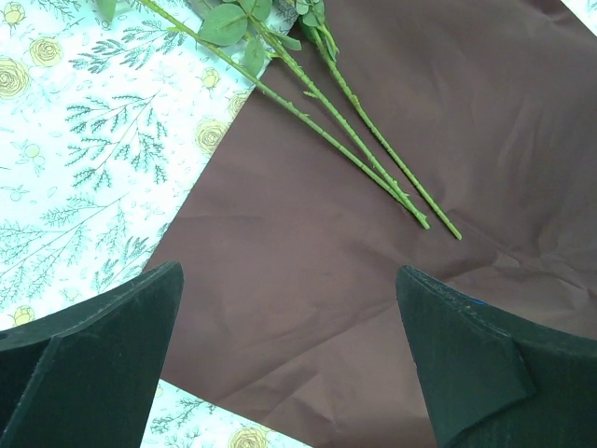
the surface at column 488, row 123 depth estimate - 39.7 centimetres
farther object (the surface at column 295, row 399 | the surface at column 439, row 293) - the surface at column 295, row 399
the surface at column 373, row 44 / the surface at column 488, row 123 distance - 15.3 centimetres
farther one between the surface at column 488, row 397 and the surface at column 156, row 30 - the surface at column 156, row 30
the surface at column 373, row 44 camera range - 37.1 centimetres
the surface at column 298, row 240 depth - 36.1 centimetres
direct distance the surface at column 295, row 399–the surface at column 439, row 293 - 29.4 centimetres
